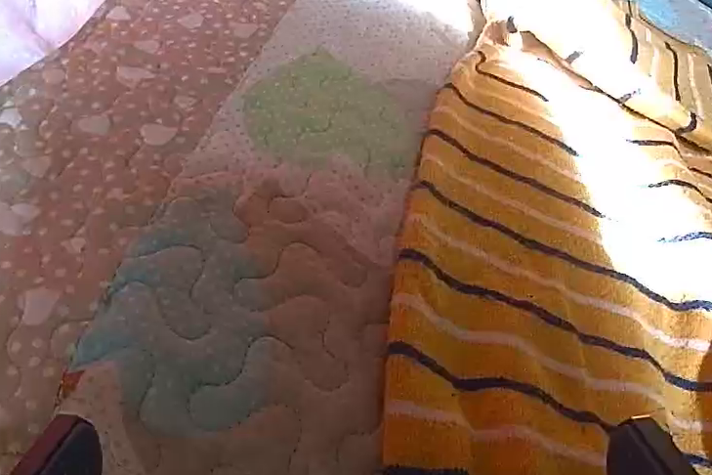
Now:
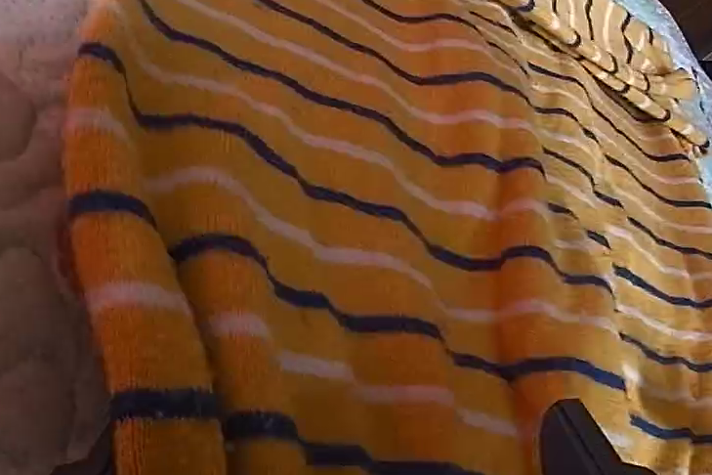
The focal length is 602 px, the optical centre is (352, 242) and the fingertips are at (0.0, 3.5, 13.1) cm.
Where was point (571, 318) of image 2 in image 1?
out of view
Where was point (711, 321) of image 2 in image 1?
out of view
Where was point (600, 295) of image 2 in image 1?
out of view
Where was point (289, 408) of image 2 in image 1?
out of view
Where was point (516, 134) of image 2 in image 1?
out of view
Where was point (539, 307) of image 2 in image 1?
out of view
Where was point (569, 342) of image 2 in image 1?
out of view
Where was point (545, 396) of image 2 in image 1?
out of view
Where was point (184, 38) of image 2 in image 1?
[483, 222]
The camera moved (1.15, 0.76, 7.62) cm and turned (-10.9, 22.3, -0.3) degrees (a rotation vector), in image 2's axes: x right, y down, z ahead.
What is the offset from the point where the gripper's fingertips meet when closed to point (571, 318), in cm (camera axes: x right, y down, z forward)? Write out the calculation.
Match in image 1: out of view, so can't triangulate
Depth by eye ≈ 18.5 cm
Right of the camera ≈ 7.1 cm
Down from the camera ≈ 2.5 cm
Offset = (right, down, depth) - fingertips = (7.1, 2.5, 18.5) - (0.0, 3.5, 13.1) = (7.1, -1.0, 5.4) cm
Between the fingers? no
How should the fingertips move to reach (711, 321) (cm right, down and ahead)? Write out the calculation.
Match in image 1: out of view, so can't triangulate
Depth by eye ≈ 27.5 cm
Right of the camera ≈ 18.9 cm
Down from the camera ≈ 4.1 cm
Offset = (right, down, depth) - fingertips = (18.9, 4.1, 27.5) - (0.0, 3.5, 13.1) = (18.9, 0.6, 14.4) cm
Between the fingers? no
